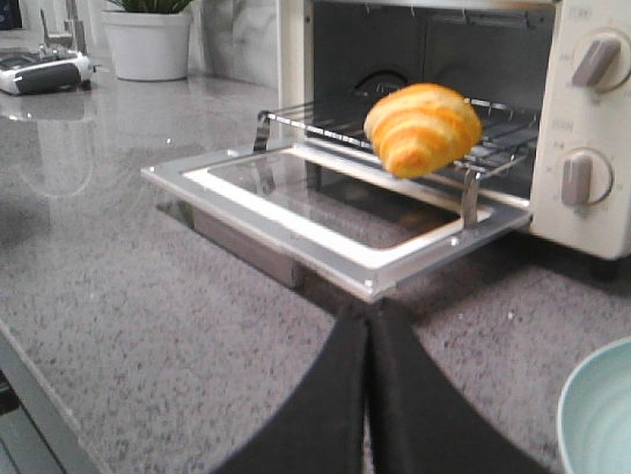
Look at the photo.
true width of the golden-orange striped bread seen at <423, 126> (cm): 7.4
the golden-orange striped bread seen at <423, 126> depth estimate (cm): 37.2
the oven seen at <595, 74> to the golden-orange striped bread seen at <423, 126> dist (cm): 10.8
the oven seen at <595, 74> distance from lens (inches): 13.3
